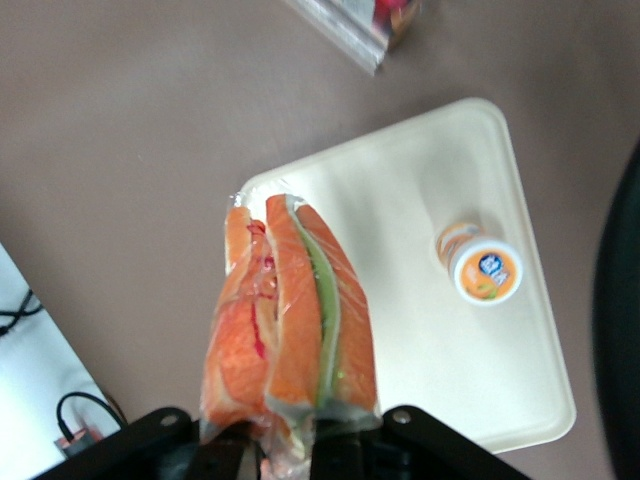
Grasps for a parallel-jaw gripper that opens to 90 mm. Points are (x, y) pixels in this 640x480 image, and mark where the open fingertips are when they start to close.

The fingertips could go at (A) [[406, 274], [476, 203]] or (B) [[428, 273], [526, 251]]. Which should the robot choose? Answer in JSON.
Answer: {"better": "B", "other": "slips"}

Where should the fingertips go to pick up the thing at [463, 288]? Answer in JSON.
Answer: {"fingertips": [[443, 290], [512, 232]]}

